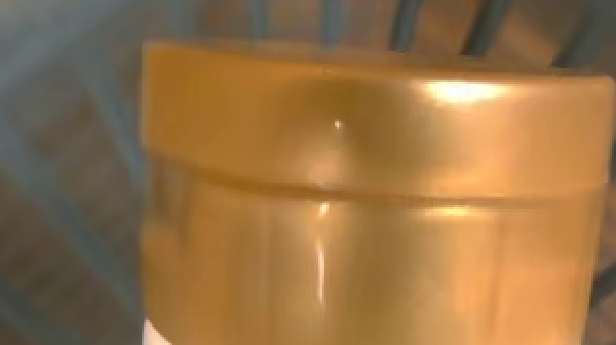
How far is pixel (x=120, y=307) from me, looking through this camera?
Pixel (x=120, y=307) sits about 0.320 m away.
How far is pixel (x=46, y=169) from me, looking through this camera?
Pixel (x=46, y=169) sits about 0.240 m away.
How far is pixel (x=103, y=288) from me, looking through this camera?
Pixel (x=103, y=288) sits about 0.302 m away.
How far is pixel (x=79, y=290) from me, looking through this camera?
Pixel (x=79, y=290) sits about 0.290 m away.
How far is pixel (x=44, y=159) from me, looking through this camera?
Pixel (x=44, y=159) sits about 0.237 m away.
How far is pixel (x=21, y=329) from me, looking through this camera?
Pixel (x=21, y=329) sits about 0.276 m away.
